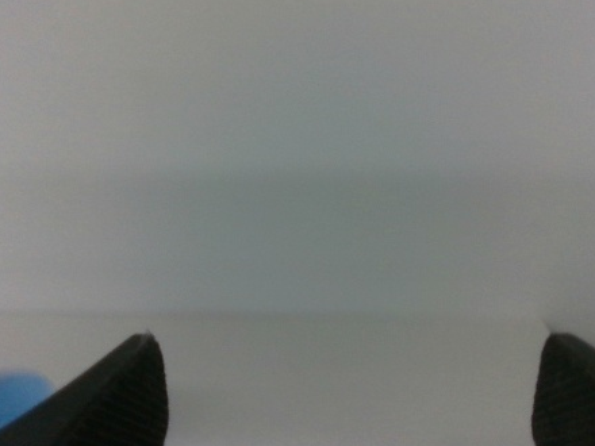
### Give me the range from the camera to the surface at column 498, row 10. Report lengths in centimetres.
54.4 centimetres

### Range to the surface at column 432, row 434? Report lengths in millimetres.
508 millimetres

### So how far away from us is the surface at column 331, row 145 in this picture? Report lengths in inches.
23.5 inches

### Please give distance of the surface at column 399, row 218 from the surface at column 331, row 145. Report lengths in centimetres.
10.4 centimetres

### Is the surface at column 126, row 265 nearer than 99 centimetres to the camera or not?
yes

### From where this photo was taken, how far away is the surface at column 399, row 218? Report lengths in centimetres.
62.5 centimetres

